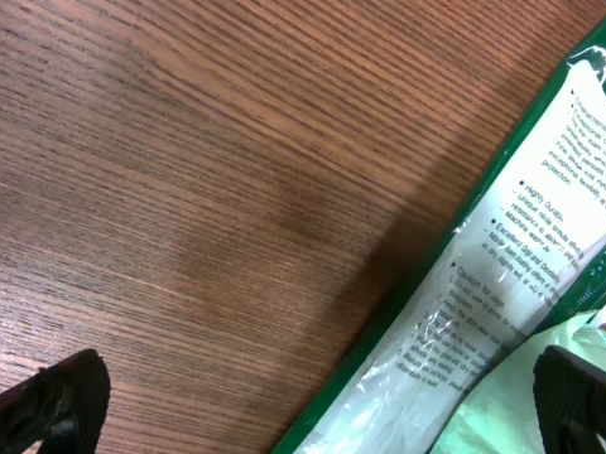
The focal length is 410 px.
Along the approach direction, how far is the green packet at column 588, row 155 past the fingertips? Around 2.8 in forward.
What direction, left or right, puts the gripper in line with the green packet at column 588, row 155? Looks like right.
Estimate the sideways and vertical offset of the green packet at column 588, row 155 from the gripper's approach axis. It's 3.7 in right and 1.3 in up in the gripper's frame.
